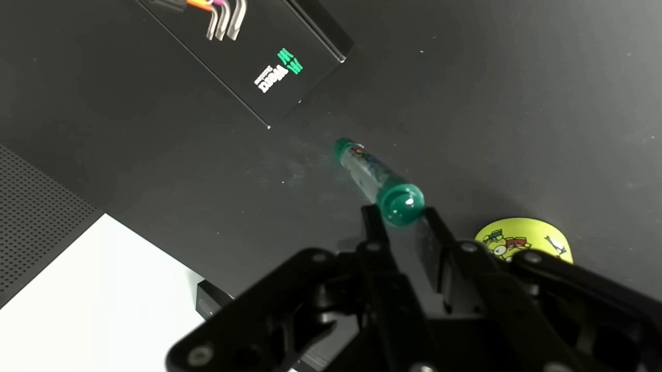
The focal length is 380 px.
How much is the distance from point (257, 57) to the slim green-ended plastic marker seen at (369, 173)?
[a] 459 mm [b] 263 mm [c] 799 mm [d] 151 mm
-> d
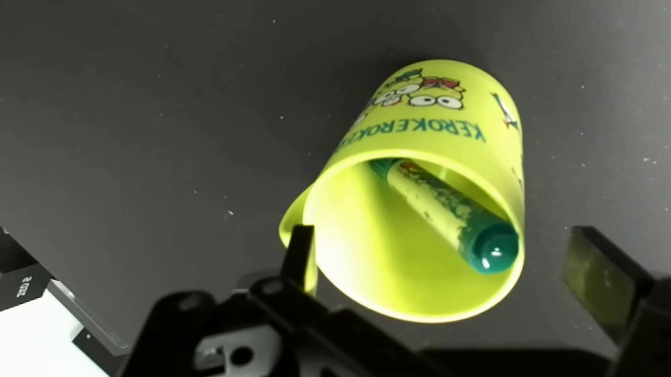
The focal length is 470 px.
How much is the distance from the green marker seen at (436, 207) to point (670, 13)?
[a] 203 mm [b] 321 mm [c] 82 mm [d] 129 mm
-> d
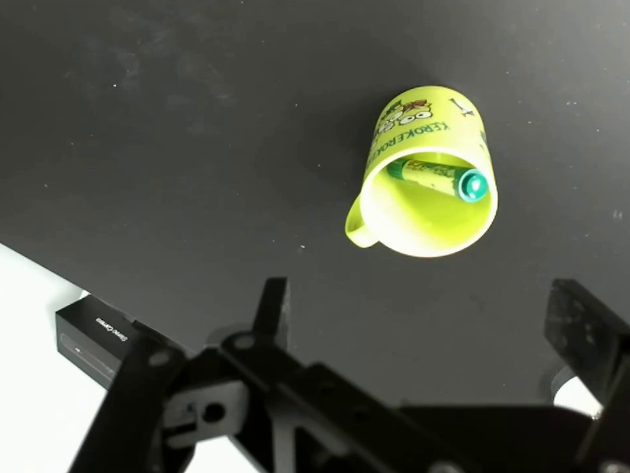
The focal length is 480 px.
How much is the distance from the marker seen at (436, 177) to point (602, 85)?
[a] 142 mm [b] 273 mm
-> a
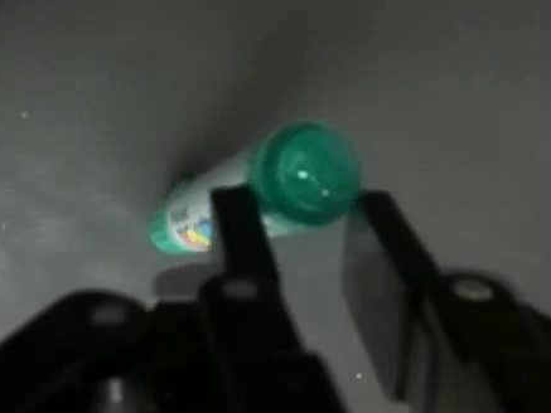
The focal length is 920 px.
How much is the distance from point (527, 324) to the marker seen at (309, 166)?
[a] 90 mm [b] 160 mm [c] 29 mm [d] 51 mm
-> d
